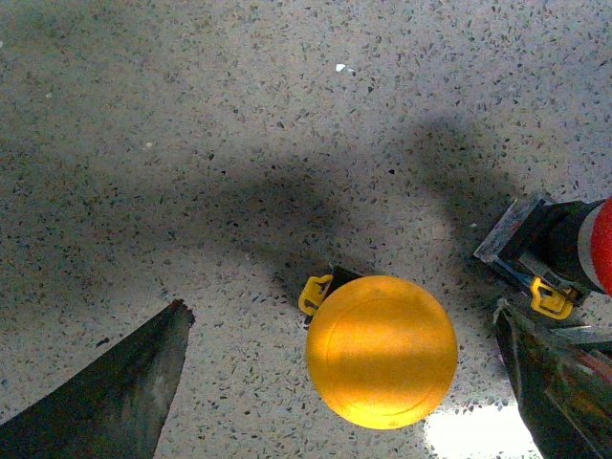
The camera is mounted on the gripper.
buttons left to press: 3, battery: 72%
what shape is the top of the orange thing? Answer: it's round, like a smooth disc or dome.
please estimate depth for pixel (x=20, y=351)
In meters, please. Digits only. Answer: 0.174
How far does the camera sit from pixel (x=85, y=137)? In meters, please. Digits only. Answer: 0.183
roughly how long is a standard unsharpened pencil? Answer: about 19 cm
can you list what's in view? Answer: there's an orange round button, part of a red one, some black and yellow bits by them, dark gripper fingers and a speckled grey surface.
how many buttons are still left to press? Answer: 3 buttons
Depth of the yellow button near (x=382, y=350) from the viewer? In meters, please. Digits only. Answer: 0.093
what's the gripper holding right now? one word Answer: nothing
